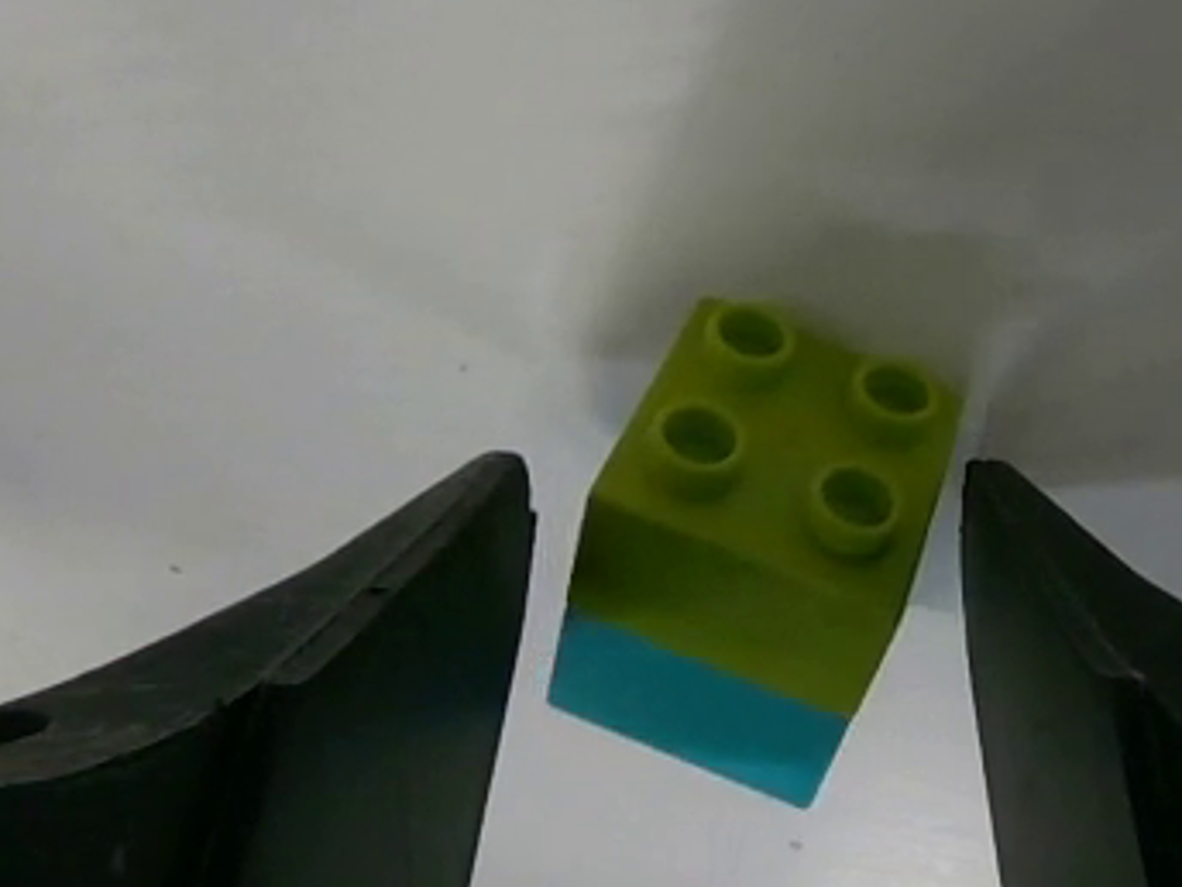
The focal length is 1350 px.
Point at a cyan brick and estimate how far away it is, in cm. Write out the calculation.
Location: (688, 703)
Edge pixels: (557, 658), (829, 766)
Apparent size = sqrt((829 - 557)^2 + (766 - 658)^2) = 293 px
Real size: about 3.1 cm
Distance = focal length * real size / apparent size = 1350 * 3.1 / 293 = 14.3 cm
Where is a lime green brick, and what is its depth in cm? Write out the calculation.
Location: (764, 465)
Edge pixels: (704, 657), (833, 342)
Apparent size = sqrt((833 - 704)^2 + (657 - 342)^2) = 340 px
Real size: about 3.5 cm
Distance = focal length * real size / apparent size = 1350 * 3.5 / 340 = 13.9 cm
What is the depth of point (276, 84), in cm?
14.7
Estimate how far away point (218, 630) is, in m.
0.095
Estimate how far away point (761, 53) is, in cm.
12.7
